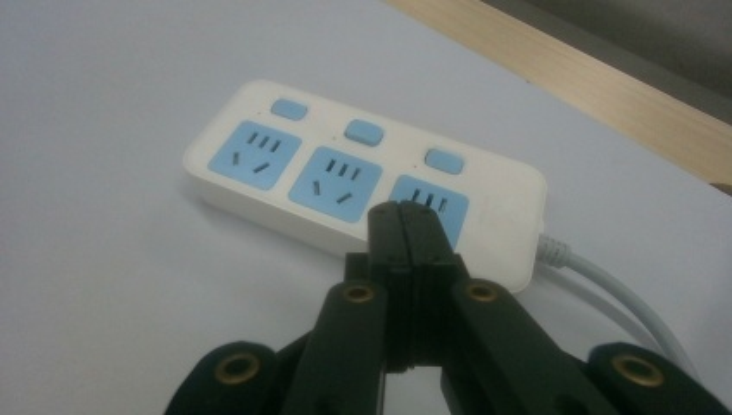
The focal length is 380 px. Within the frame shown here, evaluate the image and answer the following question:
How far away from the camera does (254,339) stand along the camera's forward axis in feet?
0.536

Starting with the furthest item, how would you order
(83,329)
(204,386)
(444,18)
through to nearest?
(444,18), (83,329), (204,386)

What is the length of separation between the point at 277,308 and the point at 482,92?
0.191 metres

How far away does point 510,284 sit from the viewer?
5.96 inches

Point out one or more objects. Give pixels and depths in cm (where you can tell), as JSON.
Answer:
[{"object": "grey cable", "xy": [606, 286]}, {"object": "power strip", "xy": [285, 165], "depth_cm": 17.6}]

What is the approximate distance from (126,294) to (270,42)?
0.192 meters

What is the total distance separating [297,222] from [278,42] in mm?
165

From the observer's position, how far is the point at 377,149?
0.185 m

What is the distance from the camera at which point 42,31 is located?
0.862 ft

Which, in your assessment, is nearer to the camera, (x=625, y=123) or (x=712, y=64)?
(x=625, y=123)

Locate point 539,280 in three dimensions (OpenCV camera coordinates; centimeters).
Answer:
(8.6, 3.6, 18.4)

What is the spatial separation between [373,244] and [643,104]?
30.6 centimetres

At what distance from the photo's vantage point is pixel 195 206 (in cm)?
19.7

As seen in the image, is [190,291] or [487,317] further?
[190,291]

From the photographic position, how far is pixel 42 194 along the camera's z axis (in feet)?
0.641

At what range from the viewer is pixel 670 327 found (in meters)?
0.176

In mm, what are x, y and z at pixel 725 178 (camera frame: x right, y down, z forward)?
(244, -19, 253)

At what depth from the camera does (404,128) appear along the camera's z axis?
193 mm
